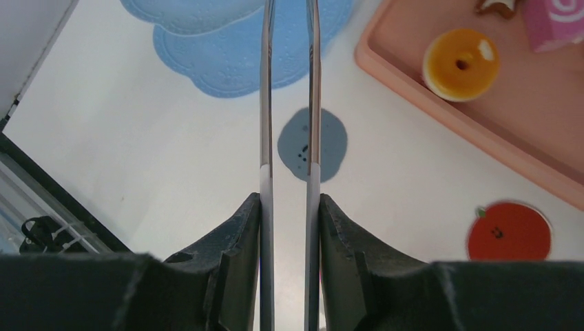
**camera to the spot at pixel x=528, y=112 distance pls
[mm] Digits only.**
301

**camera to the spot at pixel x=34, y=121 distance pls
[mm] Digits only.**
440

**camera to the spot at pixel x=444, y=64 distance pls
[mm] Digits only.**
282

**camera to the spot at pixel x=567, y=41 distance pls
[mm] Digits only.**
273

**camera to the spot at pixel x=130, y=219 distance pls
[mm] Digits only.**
408

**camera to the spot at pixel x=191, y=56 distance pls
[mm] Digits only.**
379

